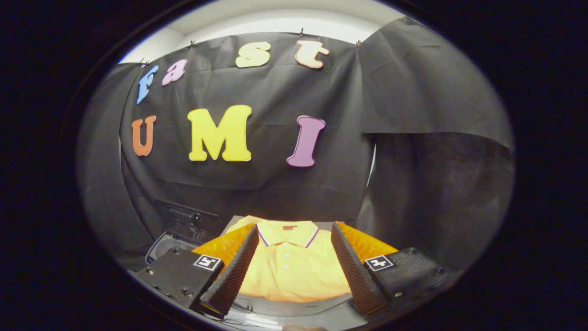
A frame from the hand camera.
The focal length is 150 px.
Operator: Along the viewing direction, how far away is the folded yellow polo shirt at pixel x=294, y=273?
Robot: about 199 millimeters
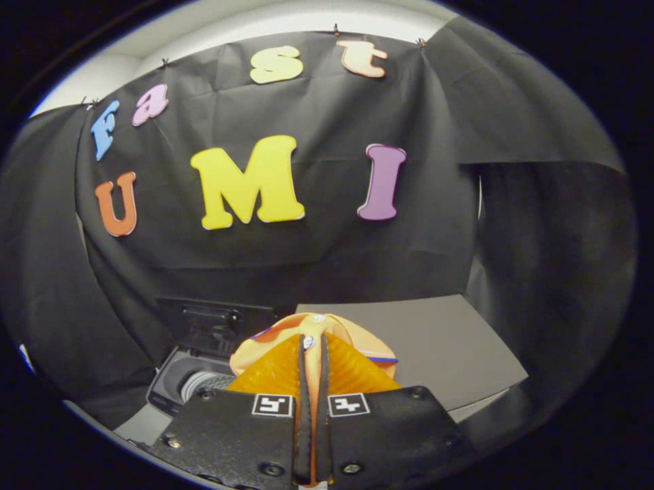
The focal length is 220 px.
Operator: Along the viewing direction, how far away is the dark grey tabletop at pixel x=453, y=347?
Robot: about 250 millimeters
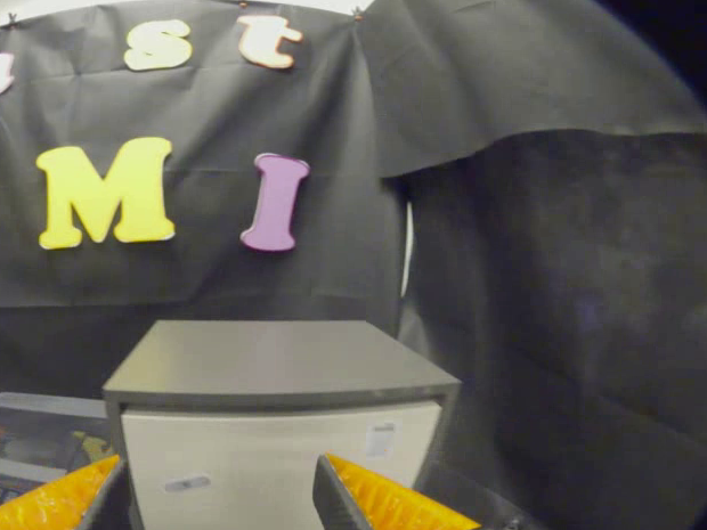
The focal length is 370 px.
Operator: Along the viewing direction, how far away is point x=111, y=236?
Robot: about 435 millimeters
